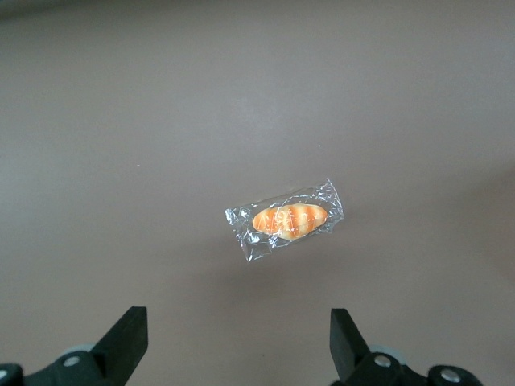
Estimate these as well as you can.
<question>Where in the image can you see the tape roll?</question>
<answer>no tape roll in this image</answer>
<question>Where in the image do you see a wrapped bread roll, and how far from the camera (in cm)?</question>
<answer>(288, 221), 53.8 cm</answer>
